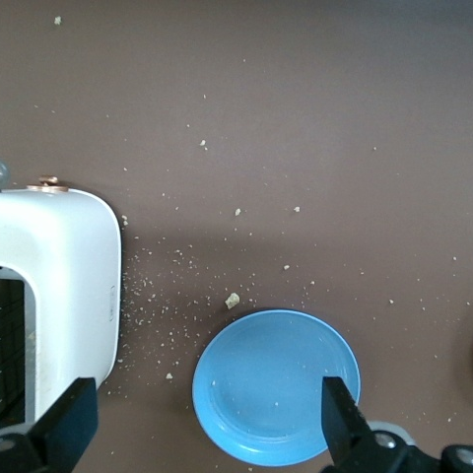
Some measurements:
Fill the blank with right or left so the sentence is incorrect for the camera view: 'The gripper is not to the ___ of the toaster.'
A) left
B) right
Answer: B
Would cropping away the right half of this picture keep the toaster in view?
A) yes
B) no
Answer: A
